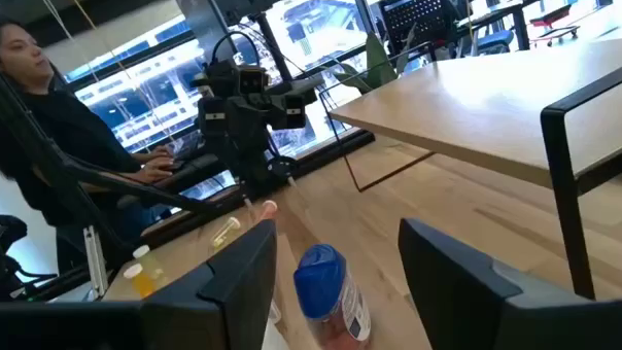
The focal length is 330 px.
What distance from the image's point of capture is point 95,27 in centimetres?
271.8

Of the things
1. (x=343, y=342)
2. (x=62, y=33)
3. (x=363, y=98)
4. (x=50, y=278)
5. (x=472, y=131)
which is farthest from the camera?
(x=62, y=33)

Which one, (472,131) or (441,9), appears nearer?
(472,131)

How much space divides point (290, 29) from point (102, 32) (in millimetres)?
1579

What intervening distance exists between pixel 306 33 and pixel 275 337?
9.954ft

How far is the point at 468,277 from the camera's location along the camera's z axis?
0.224 feet

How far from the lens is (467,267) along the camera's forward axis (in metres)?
0.071

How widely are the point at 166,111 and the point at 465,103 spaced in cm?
306.9

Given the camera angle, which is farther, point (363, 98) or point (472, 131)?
point (363, 98)

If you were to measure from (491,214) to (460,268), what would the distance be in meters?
0.355

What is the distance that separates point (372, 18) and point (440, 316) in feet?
9.792

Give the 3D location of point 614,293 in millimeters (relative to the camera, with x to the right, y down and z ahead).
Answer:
(226, 89, 247)

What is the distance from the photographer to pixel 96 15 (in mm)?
2697

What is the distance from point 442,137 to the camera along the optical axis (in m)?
0.251

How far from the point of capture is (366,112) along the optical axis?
1.352 ft

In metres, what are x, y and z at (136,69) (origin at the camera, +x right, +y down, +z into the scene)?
(-1.498, -0.906, 2.838)

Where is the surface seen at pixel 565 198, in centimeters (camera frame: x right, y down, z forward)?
(11.9, 1.1, 15.5)

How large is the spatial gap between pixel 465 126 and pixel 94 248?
693mm

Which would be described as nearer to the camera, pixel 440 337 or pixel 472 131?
pixel 440 337

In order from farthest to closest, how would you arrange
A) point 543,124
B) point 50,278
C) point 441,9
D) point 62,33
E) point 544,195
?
point 62,33
point 441,9
point 50,278
point 544,195
point 543,124

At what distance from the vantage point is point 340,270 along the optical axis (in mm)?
268

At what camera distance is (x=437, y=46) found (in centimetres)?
237.7

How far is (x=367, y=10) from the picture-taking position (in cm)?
273.8
